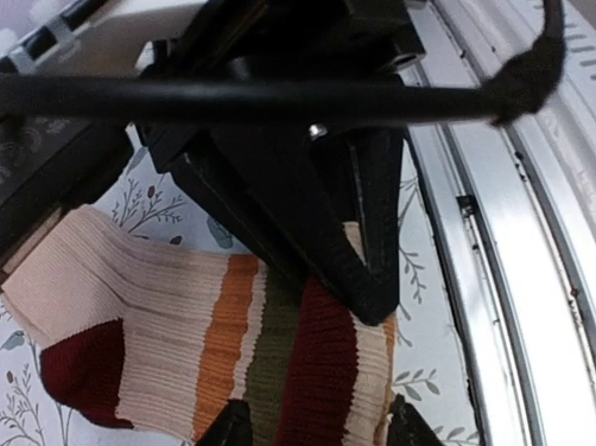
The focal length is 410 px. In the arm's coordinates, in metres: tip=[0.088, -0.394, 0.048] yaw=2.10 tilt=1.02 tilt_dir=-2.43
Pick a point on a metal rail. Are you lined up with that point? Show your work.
Metal rail: pixel (511, 244)
Where the gripper would land if lowered vertically: (331, 422)
Gap right in the image ≈ 0.065 m
Gap up in the image ≈ 0.059 m
Image right, in the arm's axes = (cos(yaw), sin(yaw)) = (cos(2.10), sin(2.10)) = (-0.505, 0.863)
Image up, in the arm's axes = (-sin(yaw), cos(yaw)) = (-0.863, -0.505)
Move = gap right × image right + gap up × image up = 0.065 × (-0.505, 0.863) + 0.059 × (-0.863, -0.505) = (-0.084, 0.026) m
Target = tip + move = (0.088, -0.394) + (-0.084, 0.026) = (0.004, -0.368) m
Distance to move = √((-0.084)² + 0.026²) = 0.088 m
Lined up (within 0.02 m)? 0.088 ≥ 0.02, so no
